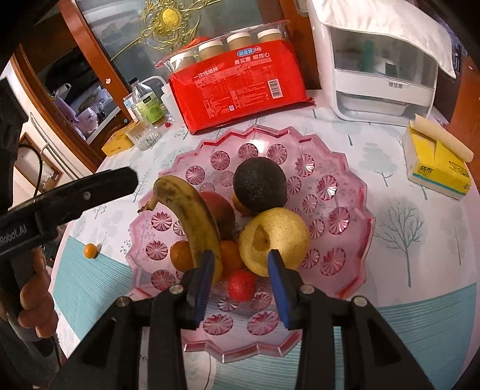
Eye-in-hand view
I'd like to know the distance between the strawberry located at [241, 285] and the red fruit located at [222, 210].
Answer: About 8.9 cm.
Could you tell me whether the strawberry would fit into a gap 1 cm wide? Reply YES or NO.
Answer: NO.
